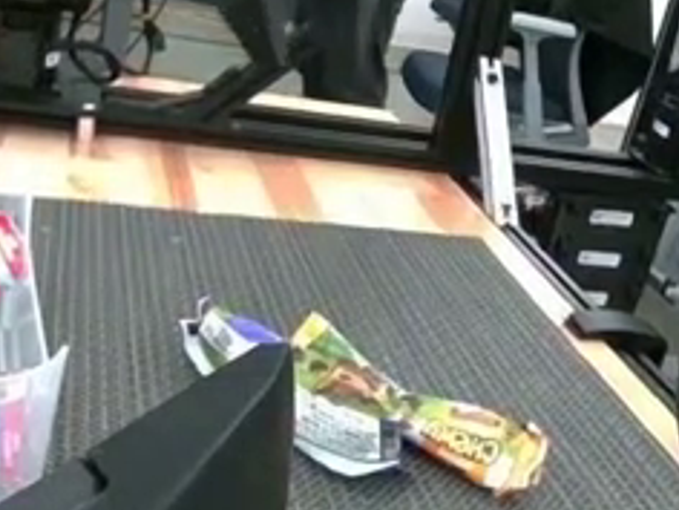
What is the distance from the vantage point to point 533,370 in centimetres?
52.4

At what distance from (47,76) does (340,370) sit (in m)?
0.420

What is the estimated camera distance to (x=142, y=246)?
1.870ft

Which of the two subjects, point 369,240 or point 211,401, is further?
point 369,240

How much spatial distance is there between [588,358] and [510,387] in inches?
2.98

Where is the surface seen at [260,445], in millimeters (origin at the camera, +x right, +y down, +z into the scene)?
(-7, 18, 91)

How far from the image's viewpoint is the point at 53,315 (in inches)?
18.93

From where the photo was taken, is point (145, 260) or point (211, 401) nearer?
point (211, 401)

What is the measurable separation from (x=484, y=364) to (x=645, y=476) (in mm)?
110

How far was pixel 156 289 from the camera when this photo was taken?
527 millimetres

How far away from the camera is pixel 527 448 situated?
1.351ft

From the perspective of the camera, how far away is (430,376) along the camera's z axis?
0.495 metres

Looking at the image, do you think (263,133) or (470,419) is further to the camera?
(263,133)

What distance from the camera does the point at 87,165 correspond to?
676 millimetres

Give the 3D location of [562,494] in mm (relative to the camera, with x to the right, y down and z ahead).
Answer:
(101, 108, 418)

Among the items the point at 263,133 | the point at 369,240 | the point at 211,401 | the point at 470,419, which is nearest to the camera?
the point at 211,401

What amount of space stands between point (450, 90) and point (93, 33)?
1.118 ft

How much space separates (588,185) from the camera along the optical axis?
870mm

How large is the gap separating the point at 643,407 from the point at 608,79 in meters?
2.433

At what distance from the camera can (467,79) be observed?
2.622ft

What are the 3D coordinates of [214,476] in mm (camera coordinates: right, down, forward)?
(-10, 18, 78)

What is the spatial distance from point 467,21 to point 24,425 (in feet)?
1.905

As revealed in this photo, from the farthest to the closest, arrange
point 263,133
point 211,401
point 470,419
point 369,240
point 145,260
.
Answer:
point 263,133
point 369,240
point 145,260
point 470,419
point 211,401
